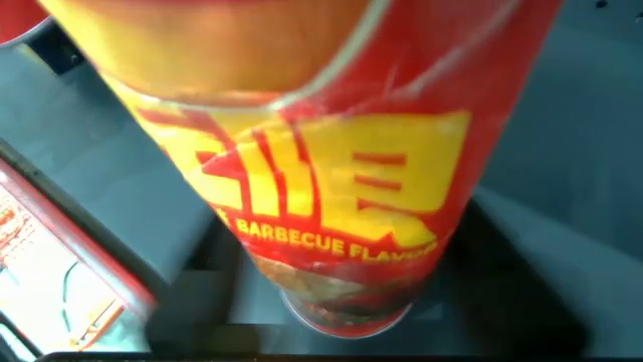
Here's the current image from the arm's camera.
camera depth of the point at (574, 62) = 0.205 m
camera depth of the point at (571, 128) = 0.188 m
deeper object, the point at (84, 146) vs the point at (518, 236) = the point at (84, 146)
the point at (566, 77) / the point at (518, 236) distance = 0.111 m
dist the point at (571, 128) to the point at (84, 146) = 0.310 m
